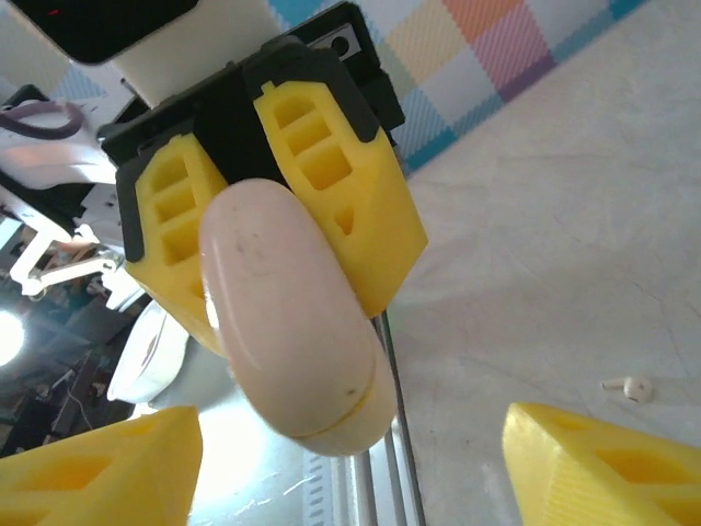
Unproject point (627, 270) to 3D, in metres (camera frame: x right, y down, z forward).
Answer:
(0.232, 0.005, 0.351)

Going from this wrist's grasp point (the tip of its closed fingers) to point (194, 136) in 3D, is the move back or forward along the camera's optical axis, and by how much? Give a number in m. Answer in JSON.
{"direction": "forward", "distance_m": 0.023}

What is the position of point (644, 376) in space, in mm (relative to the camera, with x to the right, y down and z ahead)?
(209, 78, 298)

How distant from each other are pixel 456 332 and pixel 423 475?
13.7 cm

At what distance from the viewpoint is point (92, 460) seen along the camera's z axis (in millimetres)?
71

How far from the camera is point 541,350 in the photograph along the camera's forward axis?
14.23 inches

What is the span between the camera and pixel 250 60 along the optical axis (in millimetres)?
125

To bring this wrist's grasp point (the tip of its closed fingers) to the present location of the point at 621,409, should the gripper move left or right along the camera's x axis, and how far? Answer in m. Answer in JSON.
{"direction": "right", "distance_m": 0.191}

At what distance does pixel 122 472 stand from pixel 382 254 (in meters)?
0.060

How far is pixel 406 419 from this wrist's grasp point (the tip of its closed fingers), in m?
0.344

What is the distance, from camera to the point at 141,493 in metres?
0.069

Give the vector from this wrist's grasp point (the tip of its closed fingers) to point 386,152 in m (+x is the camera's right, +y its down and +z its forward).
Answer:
(0.007, -0.059, 0.001)

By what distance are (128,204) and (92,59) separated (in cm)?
4.1

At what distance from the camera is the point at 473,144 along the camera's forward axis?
59.6 centimetres

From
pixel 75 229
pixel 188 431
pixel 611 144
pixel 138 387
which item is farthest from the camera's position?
pixel 138 387

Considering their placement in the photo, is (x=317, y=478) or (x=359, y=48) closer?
(x=359, y=48)

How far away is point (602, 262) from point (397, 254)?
34.4 cm

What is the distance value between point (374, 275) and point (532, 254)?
38.0 centimetres

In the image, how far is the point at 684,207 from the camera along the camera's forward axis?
1.143ft

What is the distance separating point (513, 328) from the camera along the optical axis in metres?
0.392

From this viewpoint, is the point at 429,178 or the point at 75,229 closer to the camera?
the point at 75,229

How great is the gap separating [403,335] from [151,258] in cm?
40.2

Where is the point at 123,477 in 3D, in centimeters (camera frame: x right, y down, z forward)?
(-3.3, 3.2, 6.4)

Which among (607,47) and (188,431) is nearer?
(188,431)

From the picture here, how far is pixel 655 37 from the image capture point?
0.478m

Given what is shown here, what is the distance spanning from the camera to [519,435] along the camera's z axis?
0.086 meters

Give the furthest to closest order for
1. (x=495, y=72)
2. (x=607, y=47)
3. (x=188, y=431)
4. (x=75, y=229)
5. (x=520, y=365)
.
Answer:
(x=495, y=72) → (x=607, y=47) → (x=75, y=229) → (x=520, y=365) → (x=188, y=431)
